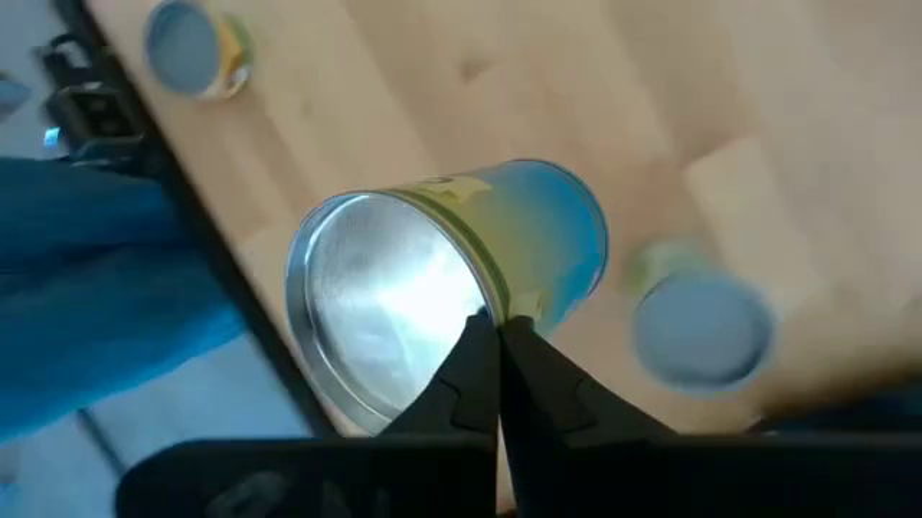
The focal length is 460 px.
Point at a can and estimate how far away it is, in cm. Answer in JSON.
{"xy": [434, 249], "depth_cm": 11.2}
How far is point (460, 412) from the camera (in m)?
0.06
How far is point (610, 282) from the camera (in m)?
0.31
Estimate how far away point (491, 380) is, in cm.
7.1
